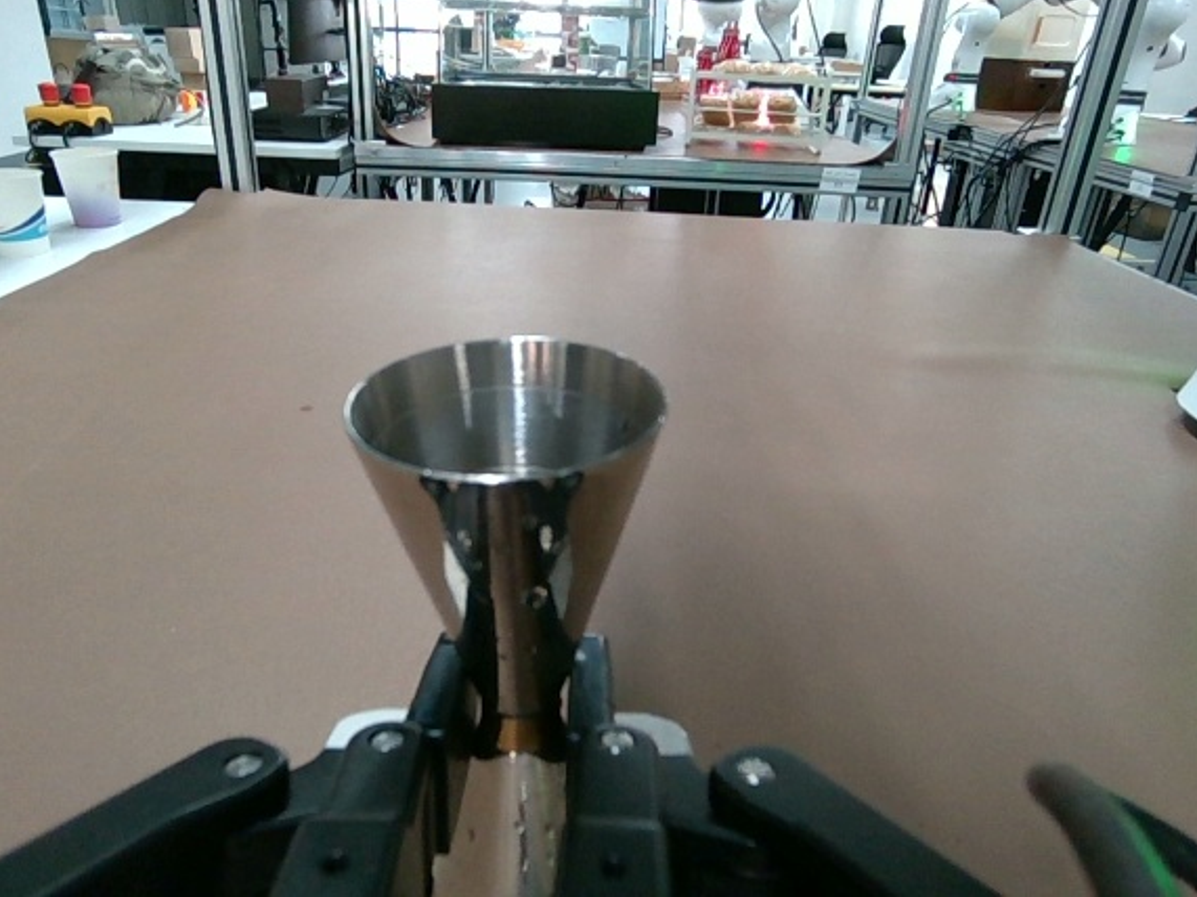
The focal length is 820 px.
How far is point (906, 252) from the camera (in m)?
1.00
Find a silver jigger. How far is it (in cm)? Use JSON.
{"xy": [508, 447], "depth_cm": 14.2}
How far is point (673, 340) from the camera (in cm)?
68.2
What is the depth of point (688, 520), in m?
0.43
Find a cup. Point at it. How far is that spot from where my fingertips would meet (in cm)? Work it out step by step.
Where the fingertips would meet: pixel (521, 710), depth ≈ 16.4 cm
Cup: pixel (9, 193), depth ≈ 85.4 cm
Ahead = object depth − fingertip depth = 85.4 − 16.4 = 69.0 cm
Right of the fingertips ≈ -58.7 cm
Down from the fingertips ≈ -28.4 cm
Straight-line distance = √(ahead² + right² + down²) = √(69.0² + (-58.7)² + (-28.4)²) = 94.9 cm
